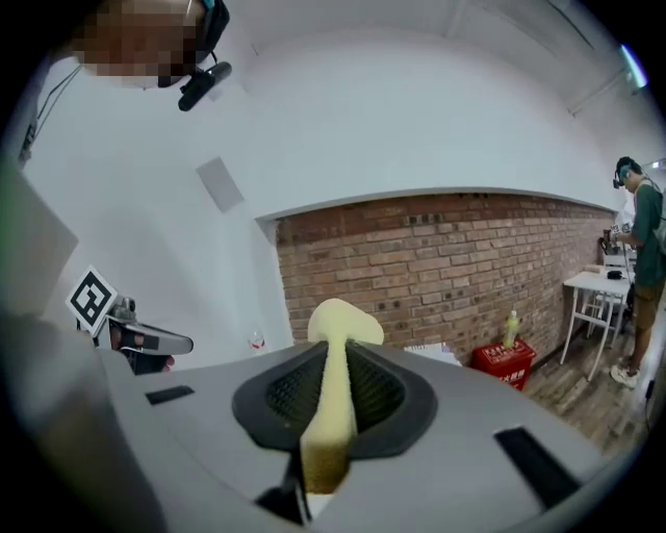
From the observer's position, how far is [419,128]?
1.862 ft

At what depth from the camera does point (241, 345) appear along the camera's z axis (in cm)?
65.1

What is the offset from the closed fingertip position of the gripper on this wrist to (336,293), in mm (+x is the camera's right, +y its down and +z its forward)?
(11, 93, 694)

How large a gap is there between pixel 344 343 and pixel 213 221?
78.6 cm

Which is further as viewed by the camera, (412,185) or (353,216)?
(353,216)

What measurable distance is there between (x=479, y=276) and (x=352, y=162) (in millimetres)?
893

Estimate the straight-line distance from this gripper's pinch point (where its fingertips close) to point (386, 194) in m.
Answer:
0.679

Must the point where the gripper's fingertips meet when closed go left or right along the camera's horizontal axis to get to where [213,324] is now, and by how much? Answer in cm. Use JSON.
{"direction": "left", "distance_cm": 49.1}

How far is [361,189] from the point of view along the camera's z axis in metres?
0.619

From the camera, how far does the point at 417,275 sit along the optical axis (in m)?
0.748

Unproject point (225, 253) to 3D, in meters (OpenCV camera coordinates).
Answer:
(-0.519, -0.052, 0.651)

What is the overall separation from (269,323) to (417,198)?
96.7 cm

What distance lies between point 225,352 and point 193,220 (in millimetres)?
565

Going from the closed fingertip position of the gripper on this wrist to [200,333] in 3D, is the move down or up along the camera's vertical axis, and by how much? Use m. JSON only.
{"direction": "down", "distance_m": 0.205}

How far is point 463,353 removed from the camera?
0.720 metres

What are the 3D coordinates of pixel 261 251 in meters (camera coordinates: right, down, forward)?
(-0.358, -0.064, 0.719)

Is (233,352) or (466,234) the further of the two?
(466,234)

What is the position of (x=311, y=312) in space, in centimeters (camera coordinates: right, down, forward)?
(-13.0, 25.9, 82.0)

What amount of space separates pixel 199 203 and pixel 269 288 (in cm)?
50.0

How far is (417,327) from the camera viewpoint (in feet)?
2.474

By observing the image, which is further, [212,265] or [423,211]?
[423,211]

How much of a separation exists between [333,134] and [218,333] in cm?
101.4

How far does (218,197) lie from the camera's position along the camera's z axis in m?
0.586

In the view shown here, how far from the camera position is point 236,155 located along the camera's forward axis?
0.611 meters

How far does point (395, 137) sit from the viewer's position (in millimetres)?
585
